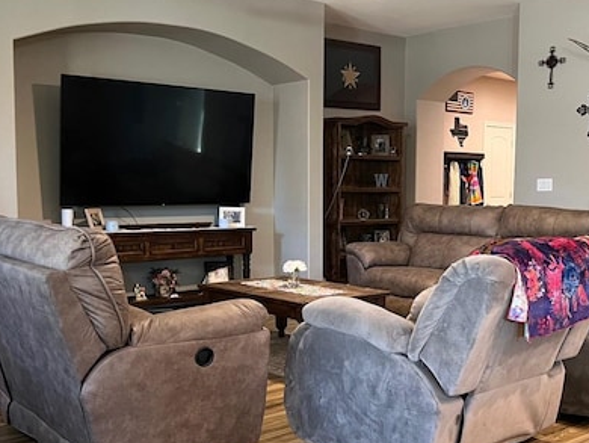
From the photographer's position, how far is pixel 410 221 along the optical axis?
22.7 ft

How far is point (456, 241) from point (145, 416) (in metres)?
4.09

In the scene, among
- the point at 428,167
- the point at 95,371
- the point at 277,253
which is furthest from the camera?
the point at 428,167

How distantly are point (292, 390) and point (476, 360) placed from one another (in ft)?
2.99

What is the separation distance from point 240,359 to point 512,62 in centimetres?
582

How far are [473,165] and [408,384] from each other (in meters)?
7.70

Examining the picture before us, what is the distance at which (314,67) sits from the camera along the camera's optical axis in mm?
7341

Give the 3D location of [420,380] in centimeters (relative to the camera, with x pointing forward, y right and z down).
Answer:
(276, 46, 58)

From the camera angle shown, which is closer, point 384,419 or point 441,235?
point 384,419

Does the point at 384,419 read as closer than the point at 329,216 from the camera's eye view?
Yes

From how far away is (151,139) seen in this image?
6640 mm

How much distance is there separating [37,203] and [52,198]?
129mm

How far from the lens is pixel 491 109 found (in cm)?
1046

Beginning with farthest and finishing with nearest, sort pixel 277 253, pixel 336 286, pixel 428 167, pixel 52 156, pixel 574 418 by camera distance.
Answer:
1. pixel 428 167
2. pixel 277 253
3. pixel 52 156
4. pixel 336 286
5. pixel 574 418

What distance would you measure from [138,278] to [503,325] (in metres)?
4.60

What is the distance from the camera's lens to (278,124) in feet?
25.5

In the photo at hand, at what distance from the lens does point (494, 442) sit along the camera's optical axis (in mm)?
3035

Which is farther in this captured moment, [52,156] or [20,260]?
[52,156]

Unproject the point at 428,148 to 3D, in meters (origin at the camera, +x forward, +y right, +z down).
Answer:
(9.31, 1.64, -0.89)

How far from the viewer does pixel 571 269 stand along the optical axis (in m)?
2.85

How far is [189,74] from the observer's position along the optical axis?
7.16 meters

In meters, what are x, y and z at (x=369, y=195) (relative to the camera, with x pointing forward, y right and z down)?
(8.54, 0.84, -0.29)

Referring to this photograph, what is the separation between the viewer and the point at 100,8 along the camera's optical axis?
19.6 ft
